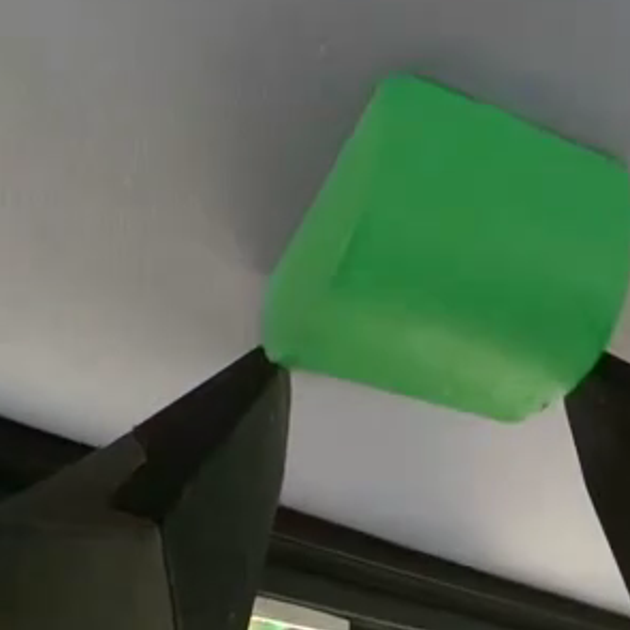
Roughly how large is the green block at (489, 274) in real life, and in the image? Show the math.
Physical size: about 3.8 cm
Edge pixels: (312, 206), (613, 322)
Size in the image = sqrt((613 - 312)^2 + (322 - 206)^2) = 323 px
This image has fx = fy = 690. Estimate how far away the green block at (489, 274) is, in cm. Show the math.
Distance from the camera = focal length * physical size / size in the image = 690 * 3.8 / 323 = 8.1 cm
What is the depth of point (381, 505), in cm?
15.6
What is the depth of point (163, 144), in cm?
7.8
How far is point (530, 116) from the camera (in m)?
0.073
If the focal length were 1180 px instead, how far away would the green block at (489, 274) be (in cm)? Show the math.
Distance from the camera = focal length * physical size / size in the image = 1180 * 3.8 / 323 = 13.9 cm
